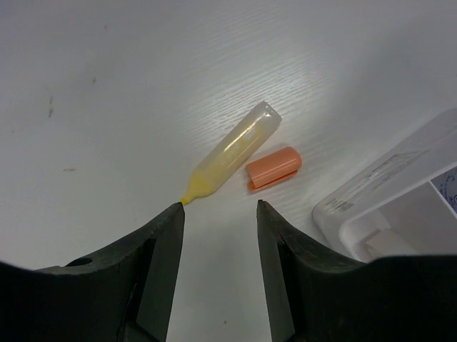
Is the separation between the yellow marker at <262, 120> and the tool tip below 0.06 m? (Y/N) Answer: N
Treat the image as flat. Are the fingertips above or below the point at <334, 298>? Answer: above
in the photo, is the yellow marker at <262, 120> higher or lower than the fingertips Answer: higher
